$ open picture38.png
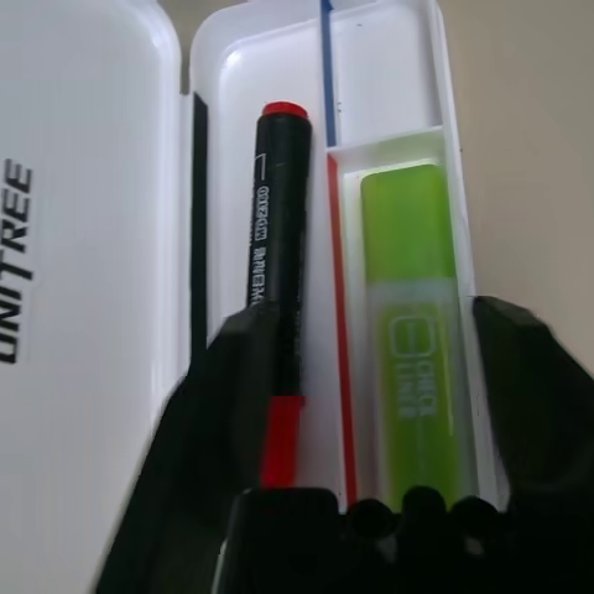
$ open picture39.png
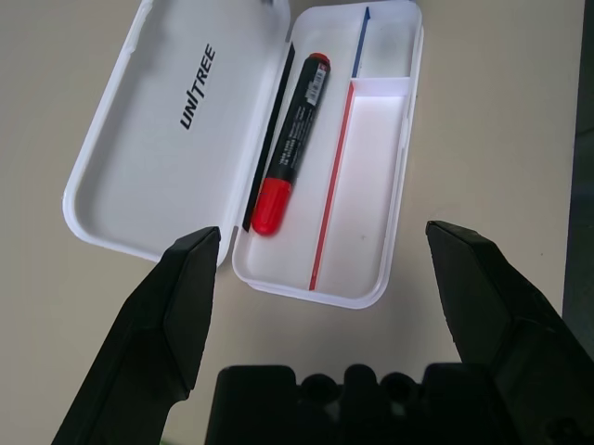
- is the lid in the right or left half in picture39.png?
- Left
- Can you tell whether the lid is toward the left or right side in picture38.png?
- Right
